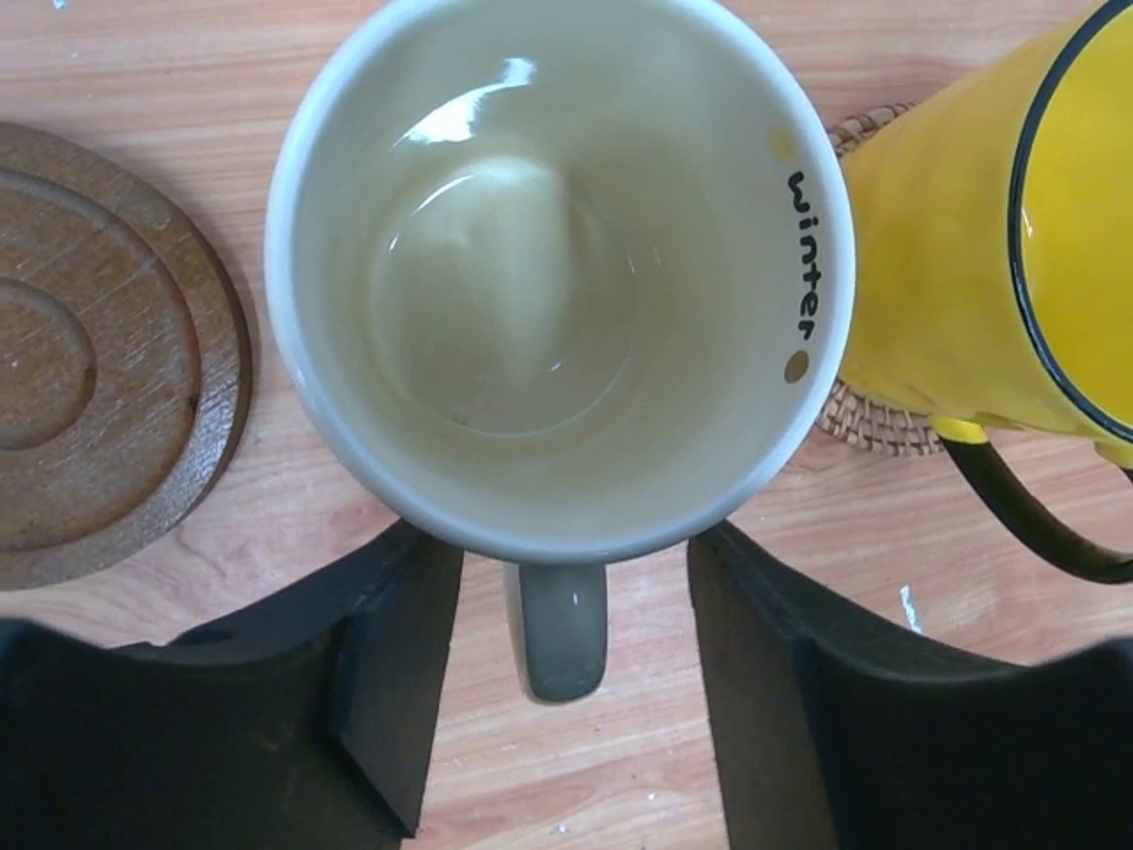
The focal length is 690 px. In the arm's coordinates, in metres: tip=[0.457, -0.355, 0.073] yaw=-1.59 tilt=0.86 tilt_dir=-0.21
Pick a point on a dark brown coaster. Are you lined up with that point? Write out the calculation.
Dark brown coaster: pixel (89, 443)
Going straight down, the gripper lands at: (573, 517)
Gap right in the picture ≈ -0.113 m
Gap up in the picture ≈ 0.013 m
Picture right, in the arm's axes = (cos(yaw), sin(yaw)) = (cos(-1.59), sin(-1.59)) = (-0.019, -1.000)
Picture up, in the arm's axes = (-sin(yaw), cos(yaw)) = (1.000, -0.019)
Move = gap right * picture right + gap up * picture up = -0.113 * (-0.019, -1.000) + 0.013 * (1.000, -0.019) = (0.015, 0.113) m
Target = tip + move = (0.457, -0.355) + (0.015, 0.113) = (0.472, -0.242) m
Distance to move = sqrt(0.015^2 + 0.113^2) = 0.114 m
Lined up (within 0.02 m)? 0.114 >= 0.02, so no
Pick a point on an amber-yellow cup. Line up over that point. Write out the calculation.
Amber-yellow cup: pixel (992, 248)
Going straight down, the gripper lands at: (573, 517)
Gap right in the picture ≈ 0.068 m
Gap up in the picture ≈ 0.053 m
Picture right, in the arm's axes = (cos(yaw), sin(yaw)) = (cos(-1.59), sin(-1.59)) = (-0.019, -1.000)
Picture up, in the arm's axes = (-sin(yaw), cos(yaw)) = (1.000, -0.019)
Move = gap right * picture right + gap up * picture up = 0.068 * (-0.019, -1.000) + 0.053 * (1.000, -0.019) = (0.052, -0.069) m
Target = tip + move = (0.457, -0.355) + (0.052, -0.069) = (0.509, -0.424) m
Distance to move = sqrt(0.052^2 + (-0.069)^2) = 0.086 m
Already lined up (within 0.02 m)? 0.086 >= 0.02, so no
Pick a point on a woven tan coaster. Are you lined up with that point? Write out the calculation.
Woven tan coaster: pixel (868, 418)
Going straight down, the gripper lands at: (573, 517)
Gap right in the picture ≈ 0.102 m
Gap up in the picture ≈ 0.022 m
Picture right, in the arm's axes = (cos(yaw), sin(yaw)) = (cos(-1.59), sin(-1.59)) = (-0.019, -1.000)
Picture up, in the arm's axes = (-sin(yaw), cos(yaw)) = (1.000, -0.019)
Move = gap right * picture right + gap up * picture up = 0.102 * (-0.019, -1.000) + 0.022 * (1.000, -0.019) = (0.020, -0.102) m
Target = tip + move = (0.457, -0.355) + (0.020, -0.102) = (0.477, -0.457) m
Distance to move = sqrt(0.020^2 + (-0.102)^2) = 0.104 m
Lined up (within 0.02 m)? 0.104 >= 0.02, so no
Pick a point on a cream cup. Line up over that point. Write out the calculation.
Cream cup: pixel (558, 266)
Going straight down, the gripper lands at: (573, 517)
Gap right in the picture ≈ 0.001 m
Gap up in the picture ≈ 0.059 m
Picture right, in the arm's axes = (cos(yaw), sin(yaw)) = (cos(-1.59), sin(-1.59)) = (-0.019, -1.000)
Picture up, in the arm's axes = (-sin(yaw), cos(yaw)) = (1.000, -0.019)
Move = gap right * picture right + gap up * picture up = 0.001 * (-0.019, -1.000) + 0.059 * (1.000, -0.019) = (0.059, -0.002) m
Target = tip + move = (0.457, -0.355) + (0.059, -0.002) = (0.516, -0.357) m
Distance to move = sqrt(0.059^2 + (-0.002)^2) = 0.059 m
Already lined up (within 0.02 m)? 0.059 >= 0.02, so no
